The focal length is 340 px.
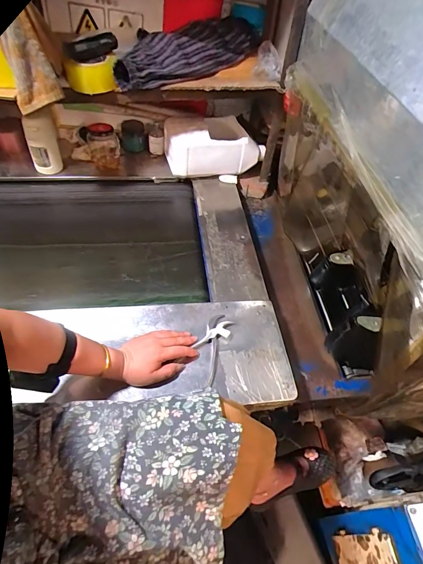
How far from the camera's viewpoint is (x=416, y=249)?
1.557 feet

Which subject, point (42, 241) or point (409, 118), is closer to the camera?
point (409, 118)

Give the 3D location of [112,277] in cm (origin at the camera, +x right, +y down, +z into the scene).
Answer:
(-22.7, -0.9, 77.5)

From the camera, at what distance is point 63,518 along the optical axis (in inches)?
16.81

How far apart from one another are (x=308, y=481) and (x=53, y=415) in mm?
619

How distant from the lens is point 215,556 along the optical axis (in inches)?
17.98

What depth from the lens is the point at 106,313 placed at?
2.256ft

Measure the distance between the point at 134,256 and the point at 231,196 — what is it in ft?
1.31

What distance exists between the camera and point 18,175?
95.5cm

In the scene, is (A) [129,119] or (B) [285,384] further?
(A) [129,119]

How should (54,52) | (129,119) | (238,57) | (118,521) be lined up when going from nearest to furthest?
(118,521)
(54,52)
(238,57)
(129,119)

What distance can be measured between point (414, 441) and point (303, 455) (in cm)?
34.5

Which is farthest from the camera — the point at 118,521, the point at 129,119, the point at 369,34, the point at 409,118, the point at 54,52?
the point at 129,119

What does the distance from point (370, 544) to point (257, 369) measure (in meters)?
0.49

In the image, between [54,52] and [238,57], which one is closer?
[54,52]

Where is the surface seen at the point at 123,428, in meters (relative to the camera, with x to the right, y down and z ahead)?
(-0.119, 0.198, 0.457)

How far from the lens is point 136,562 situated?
42.6 centimetres

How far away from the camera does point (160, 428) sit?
45.9 cm

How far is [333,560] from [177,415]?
85.1 cm

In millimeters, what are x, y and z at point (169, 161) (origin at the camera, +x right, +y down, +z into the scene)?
(-122, -353, 989)

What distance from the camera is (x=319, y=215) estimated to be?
838 mm

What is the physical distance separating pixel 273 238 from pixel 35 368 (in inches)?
28.78

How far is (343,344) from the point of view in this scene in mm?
734
